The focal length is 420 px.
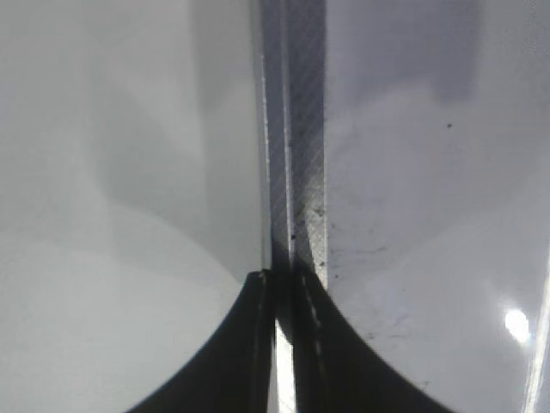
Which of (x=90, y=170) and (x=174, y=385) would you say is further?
(x=90, y=170)

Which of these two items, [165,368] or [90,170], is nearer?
[90,170]

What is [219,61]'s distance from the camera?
114mm

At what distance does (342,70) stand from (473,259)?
0.250 feet

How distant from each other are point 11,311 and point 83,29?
0.085m

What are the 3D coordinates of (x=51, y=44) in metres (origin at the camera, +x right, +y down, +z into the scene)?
(-0.056, -0.037, 0.107)

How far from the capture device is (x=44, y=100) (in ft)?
0.364

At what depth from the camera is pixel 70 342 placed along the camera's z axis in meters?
0.135

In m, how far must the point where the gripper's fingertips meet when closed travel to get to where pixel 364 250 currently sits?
0.033

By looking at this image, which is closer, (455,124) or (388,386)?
(388,386)

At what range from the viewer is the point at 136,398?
0.475 feet

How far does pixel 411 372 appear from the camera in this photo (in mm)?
147

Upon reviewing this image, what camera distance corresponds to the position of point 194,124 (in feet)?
0.389

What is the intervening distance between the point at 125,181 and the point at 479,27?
0.350ft

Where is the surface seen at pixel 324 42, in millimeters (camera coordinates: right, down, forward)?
(13, -39, 111)

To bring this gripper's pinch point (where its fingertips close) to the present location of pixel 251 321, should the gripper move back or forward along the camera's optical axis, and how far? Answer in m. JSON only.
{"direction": "back", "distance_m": 0.031}

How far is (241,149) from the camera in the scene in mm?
121

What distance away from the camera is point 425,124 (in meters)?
0.123

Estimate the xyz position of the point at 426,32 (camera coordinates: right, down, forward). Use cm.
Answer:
(4.1, -4.3, 11.4)

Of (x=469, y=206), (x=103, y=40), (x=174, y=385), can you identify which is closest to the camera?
(x=174, y=385)

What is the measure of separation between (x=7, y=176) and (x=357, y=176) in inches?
3.82

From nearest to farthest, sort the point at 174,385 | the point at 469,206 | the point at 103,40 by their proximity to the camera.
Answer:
the point at 174,385 < the point at 103,40 < the point at 469,206

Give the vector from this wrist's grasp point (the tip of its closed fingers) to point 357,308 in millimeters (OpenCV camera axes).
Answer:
(24, 2, 17)

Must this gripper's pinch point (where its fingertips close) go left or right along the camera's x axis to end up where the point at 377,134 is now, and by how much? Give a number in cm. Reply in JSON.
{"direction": "right", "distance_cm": 2.7}

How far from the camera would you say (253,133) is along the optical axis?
119 millimetres

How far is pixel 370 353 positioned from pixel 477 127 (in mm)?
79

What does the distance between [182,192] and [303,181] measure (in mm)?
36
